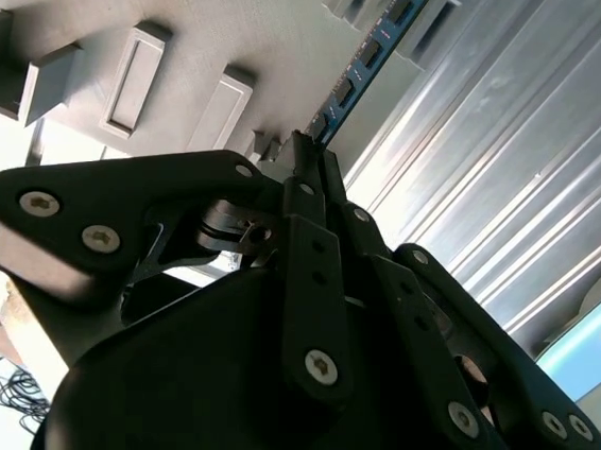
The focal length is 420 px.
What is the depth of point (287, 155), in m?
0.156
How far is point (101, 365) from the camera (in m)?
0.057
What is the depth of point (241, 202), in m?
0.110
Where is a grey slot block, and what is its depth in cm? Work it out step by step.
Pixel: (147, 40)
Opposite edges: (113, 132), (153, 24)
Span in pixels = √((153 − 113)² + (132 − 24)²) = 115 px
Actual span ≈ 6.0 cm
Distance from the camera = focal length × actual span ÷ span in pixels = 420 × 6.0 ÷ 115 = 21.9 cm
